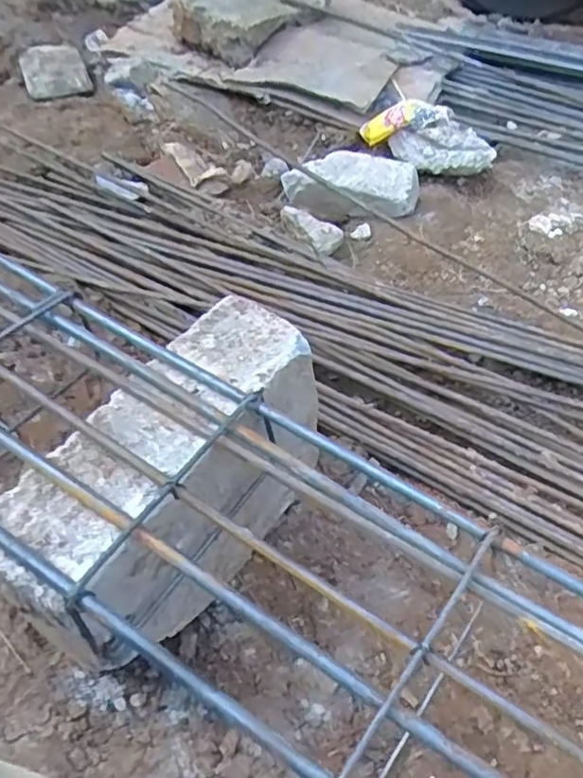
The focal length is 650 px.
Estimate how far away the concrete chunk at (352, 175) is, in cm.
101.5
